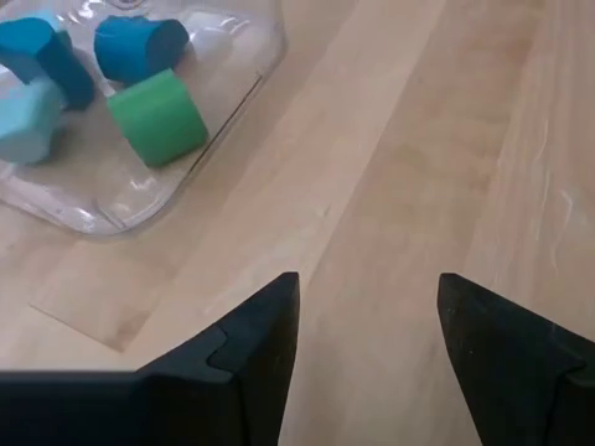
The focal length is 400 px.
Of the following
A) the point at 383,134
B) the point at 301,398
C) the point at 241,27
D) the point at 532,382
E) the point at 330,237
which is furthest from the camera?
the point at 241,27

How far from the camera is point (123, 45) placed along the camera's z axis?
19.5 centimetres

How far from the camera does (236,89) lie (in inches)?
7.74

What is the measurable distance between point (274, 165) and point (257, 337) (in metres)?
0.107

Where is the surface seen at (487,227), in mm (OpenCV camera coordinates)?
(67, 2, 137)

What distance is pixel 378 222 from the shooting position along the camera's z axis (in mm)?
145

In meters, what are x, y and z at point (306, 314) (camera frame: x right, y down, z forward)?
(0.003, 0.030, 0.132)

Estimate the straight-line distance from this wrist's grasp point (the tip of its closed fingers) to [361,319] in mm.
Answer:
22

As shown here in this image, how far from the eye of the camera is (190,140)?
0.175 meters

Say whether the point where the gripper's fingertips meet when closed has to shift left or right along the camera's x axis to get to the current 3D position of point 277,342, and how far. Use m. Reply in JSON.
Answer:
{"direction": "left", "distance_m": 0.023}

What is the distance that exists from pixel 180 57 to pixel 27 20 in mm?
67

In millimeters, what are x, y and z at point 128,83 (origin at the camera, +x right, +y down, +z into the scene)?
(-84, -69, 207)

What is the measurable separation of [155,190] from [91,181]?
0.032 meters

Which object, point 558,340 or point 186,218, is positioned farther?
point 186,218

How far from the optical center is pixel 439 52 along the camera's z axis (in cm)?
18.9

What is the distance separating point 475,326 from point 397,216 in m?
0.069

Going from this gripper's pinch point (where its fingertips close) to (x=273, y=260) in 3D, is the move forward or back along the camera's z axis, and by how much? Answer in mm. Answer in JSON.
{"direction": "forward", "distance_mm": 36}

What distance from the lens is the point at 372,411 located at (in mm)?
113

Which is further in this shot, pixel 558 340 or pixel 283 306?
pixel 283 306

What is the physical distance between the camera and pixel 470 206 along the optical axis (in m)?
0.142

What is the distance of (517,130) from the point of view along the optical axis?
15.7cm

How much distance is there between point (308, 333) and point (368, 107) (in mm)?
104

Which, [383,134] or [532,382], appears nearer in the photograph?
[532,382]

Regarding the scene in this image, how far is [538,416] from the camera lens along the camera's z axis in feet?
0.197

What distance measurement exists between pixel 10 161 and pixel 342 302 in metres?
0.161

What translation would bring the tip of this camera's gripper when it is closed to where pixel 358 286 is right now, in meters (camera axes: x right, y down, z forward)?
(0.002, 0.001, 0.025)

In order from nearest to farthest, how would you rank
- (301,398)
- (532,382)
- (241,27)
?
(532,382) → (301,398) → (241,27)
